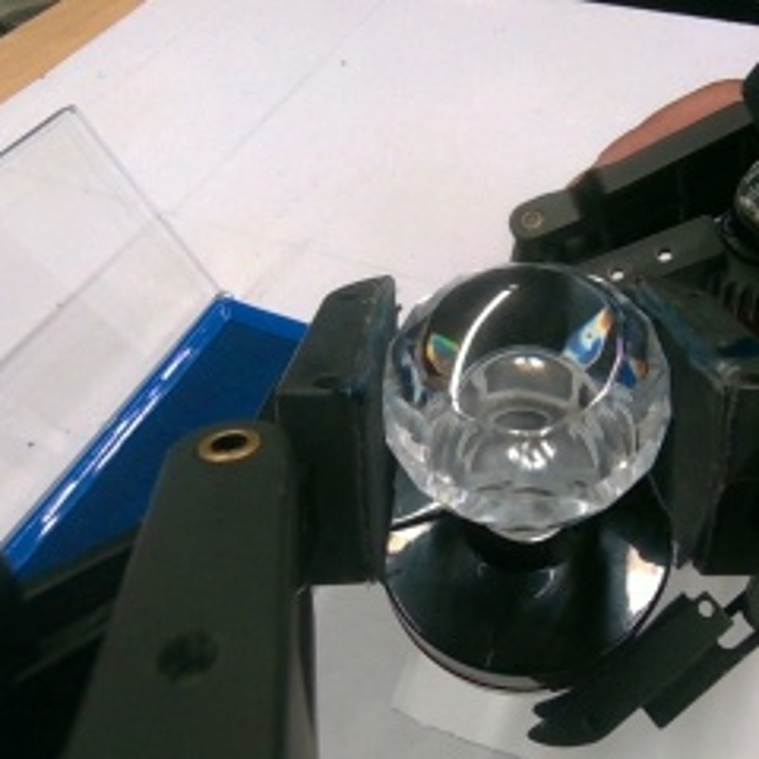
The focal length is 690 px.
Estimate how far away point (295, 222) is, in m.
0.327
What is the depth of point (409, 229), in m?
0.324
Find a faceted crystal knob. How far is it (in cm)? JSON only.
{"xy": [526, 371], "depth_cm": 8.5}
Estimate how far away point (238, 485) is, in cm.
7.0
